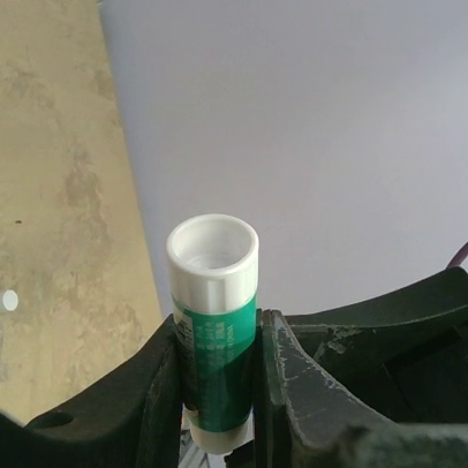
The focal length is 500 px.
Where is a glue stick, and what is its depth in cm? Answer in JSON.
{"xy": [212, 244], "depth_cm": 10.5}
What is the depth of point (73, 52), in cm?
66.2
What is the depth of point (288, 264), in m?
0.780
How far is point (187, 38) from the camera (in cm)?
77.4
